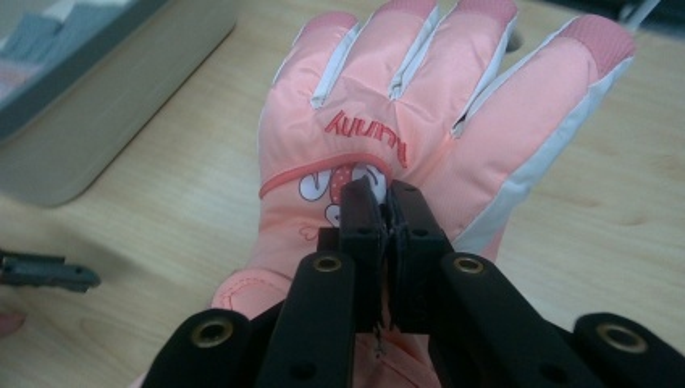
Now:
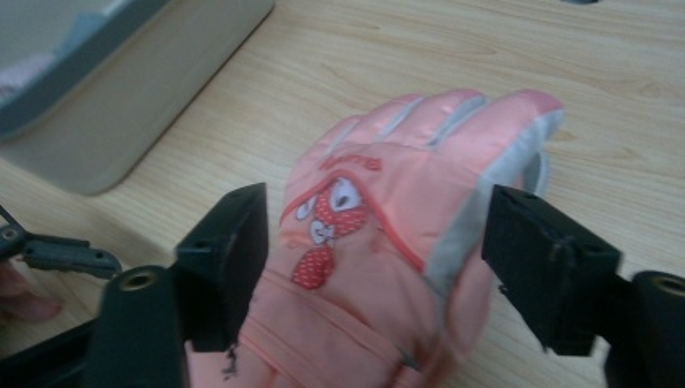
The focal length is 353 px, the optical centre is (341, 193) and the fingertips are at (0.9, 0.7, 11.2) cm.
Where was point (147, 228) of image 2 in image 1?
[114, 241]
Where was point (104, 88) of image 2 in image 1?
[76, 103]
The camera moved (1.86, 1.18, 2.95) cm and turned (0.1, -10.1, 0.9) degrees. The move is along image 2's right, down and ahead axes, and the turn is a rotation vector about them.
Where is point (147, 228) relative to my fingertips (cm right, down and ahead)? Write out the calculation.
In image 1: (114, 241)
Lens distortion: small
With the camera's turn undone = (114, 241) rotated by (-0.1, 10.1, -0.9) degrees = (194, 240)
Parallax in x = 194 - 147 = 47 px
Pixels from centre = 194 - 341 = -147 px
Depth = (focal length × move right - pixels from centre × move ahead) / parallax = (353 × 1.86 - (-147) × 2.95) / 47 = (656.58 - (-433.65)) / 47 = 1090.23 / 47 = 23.2 cm
Right of the camera = (x - centre x) × depth / focal length = (147 - 341) × 23.2 / 353 = -12.8 cm
Down from the camera = (y - centre y) × depth / focal length = (228 - 193) × 23.2 / 353 = 2.3 cm
Offset = (right, down, depth) - fingertips = (-12.8, 2.3, 23.2) - (0.9, 0.7, 11.2) = (-13.7, 1.6, 12.0) cm
Between the fingers? no
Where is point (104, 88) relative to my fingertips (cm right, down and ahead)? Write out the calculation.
In image 1: (76, 103)
Lens distortion: small
With the camera's turn undone = (76, 103) rotated by (-0.1, 10.1, -0.9) degrees = (162, 116)
Parallax in x = 162 - 104 = 58 px
Pixels from centre = 162 - 341 = -179 px
Depth = (focal length × move right - pixels from centre × move ahead) / parallax = (353 × 1.86 - (-179) × 2.95) / 58 = (656.58 - (-528.05)) / 58 = 1184.63 / 58 = 20.4 cm
Right of the camera ≈ -13.9 cm
Down from the camera ≈ -6.1 cm
Offset = (right, down, depth) - fingertips = (-13.9, -6.1, 20.4) - (0.9, 0.7, 11.2) = (-14.8, -6.8, 9.2) cm
Between the fingers? no
